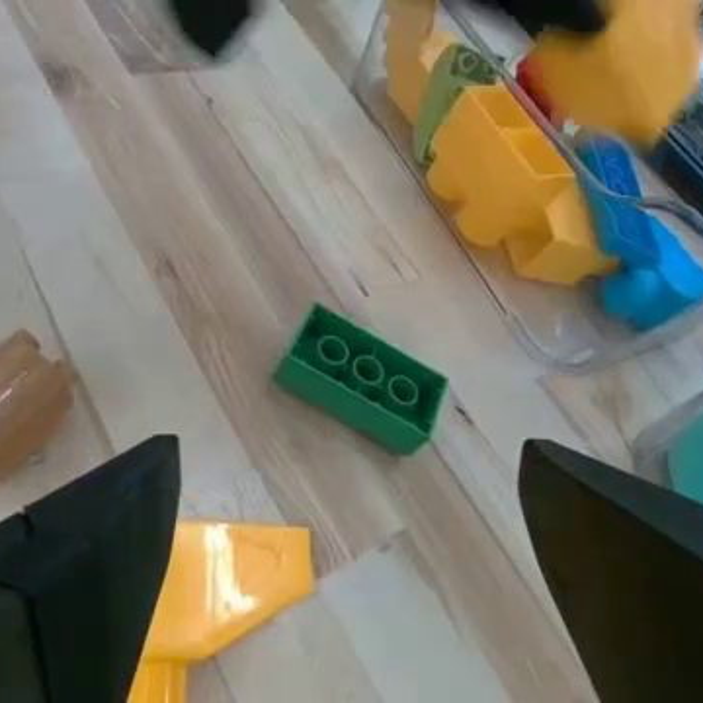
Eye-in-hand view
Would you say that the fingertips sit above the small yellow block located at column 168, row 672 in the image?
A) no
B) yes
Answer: B) yes
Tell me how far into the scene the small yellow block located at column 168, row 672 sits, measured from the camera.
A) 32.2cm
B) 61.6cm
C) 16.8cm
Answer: C) 16.8cm
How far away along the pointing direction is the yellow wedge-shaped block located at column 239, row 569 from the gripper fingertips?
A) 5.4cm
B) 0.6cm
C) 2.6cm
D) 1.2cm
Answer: A) 5.4cm
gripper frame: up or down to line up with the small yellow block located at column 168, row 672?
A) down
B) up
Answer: A) down
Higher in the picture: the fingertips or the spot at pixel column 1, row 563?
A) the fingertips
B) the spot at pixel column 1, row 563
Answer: A) the fingertips
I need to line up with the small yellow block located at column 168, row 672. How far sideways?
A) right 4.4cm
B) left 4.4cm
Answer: B) left 4.4cm
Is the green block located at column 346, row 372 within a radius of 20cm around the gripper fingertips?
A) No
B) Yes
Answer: B) Yes
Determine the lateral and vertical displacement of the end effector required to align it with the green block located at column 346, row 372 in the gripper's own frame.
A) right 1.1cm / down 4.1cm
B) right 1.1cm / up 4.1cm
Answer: A) right 1.1cm / down 4.1cm
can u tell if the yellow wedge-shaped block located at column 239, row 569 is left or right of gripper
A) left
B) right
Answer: A) left
